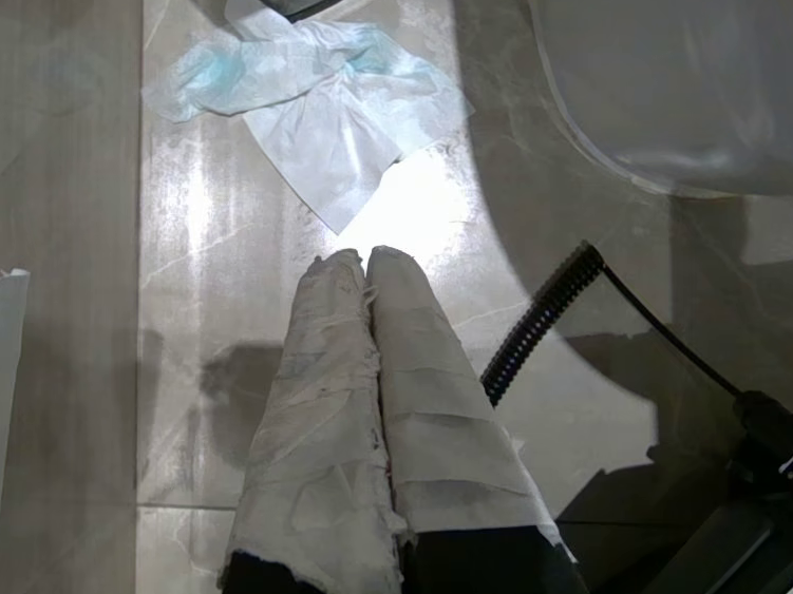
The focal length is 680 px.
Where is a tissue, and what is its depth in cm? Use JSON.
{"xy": [351, 103], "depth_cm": 59.1}
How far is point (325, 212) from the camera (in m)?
0.60
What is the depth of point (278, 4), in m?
0.56
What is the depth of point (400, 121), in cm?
59.2
